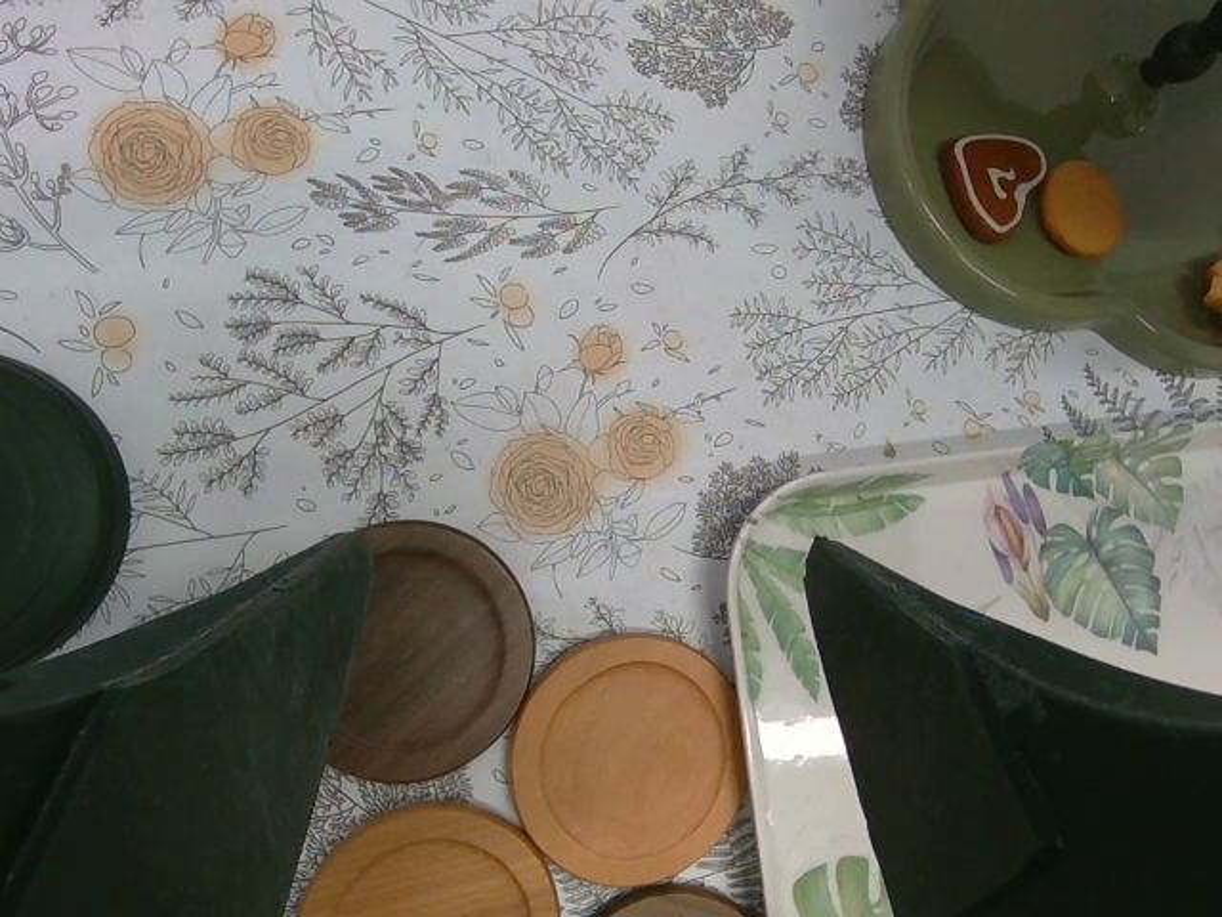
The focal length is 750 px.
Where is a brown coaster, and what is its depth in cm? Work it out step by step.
Pixel: (443, 667)
Endpoints: (420, 777), (459, 534)
Apparent size = sqrt((459 - 420)^2 + (777 - 534)^2) = 246 px
Actual size ≈ 8.4 cm
Depth = focal length * actual size / apparent size = 750 * 8.4 / 246 = 25.6 cm
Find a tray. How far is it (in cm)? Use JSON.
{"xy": [1024, 535], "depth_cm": 31.2}
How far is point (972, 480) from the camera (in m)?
0.310
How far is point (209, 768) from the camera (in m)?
0.089
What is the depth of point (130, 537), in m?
0.251
